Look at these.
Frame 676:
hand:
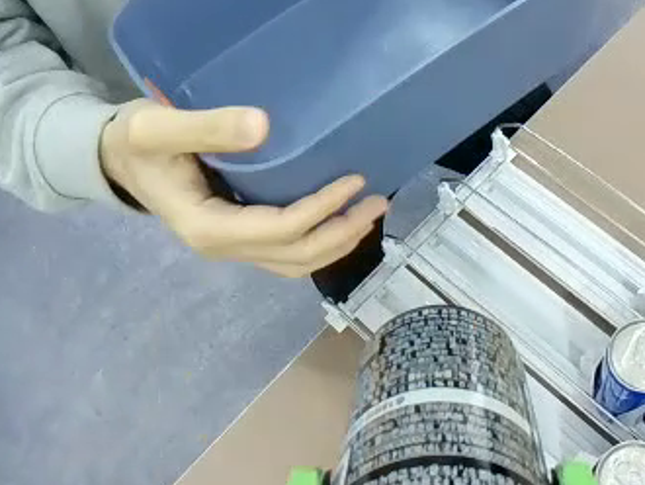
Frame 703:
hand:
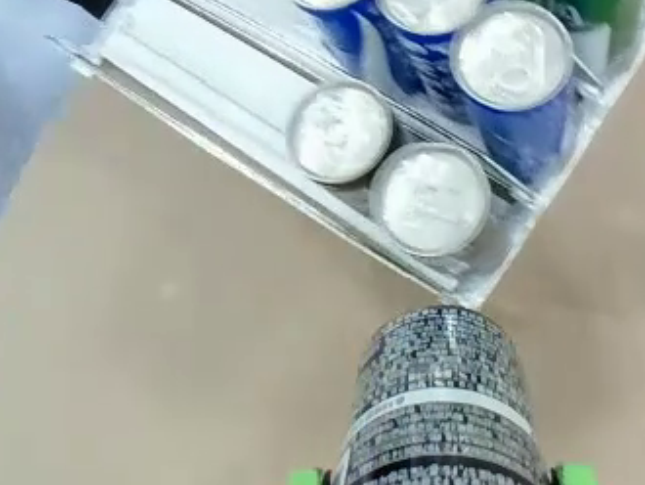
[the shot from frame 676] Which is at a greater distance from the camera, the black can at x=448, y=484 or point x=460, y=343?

point x=460, y=343

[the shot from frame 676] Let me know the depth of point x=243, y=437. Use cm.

62.7

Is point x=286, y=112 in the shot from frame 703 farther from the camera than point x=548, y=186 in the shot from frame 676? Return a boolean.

false

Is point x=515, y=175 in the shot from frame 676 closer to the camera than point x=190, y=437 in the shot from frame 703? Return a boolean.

false

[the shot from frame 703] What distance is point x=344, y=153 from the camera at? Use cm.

32.8

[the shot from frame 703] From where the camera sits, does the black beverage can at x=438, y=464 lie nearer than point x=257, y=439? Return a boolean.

true

